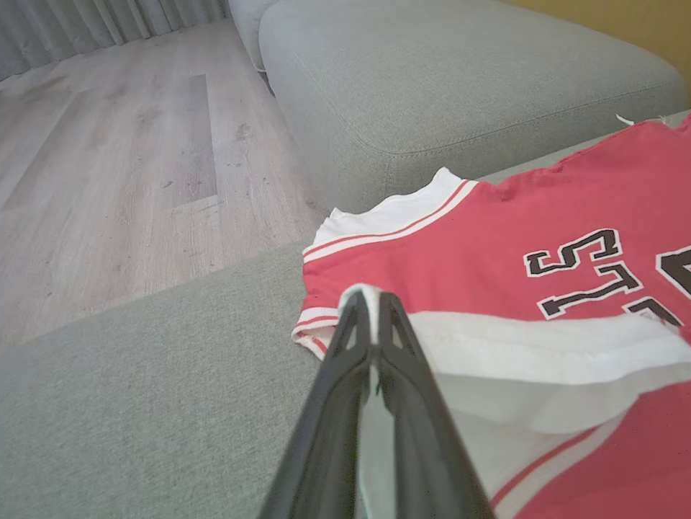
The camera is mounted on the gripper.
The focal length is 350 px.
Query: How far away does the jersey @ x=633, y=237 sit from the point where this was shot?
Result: about 215 mm
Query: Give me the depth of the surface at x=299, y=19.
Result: about 919 mm
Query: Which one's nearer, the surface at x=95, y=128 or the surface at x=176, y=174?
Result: the surface at x=176, y=174
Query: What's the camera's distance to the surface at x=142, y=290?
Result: about 823 mm
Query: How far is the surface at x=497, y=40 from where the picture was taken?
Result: about 564 mm
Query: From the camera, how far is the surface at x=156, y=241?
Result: about 945 mm
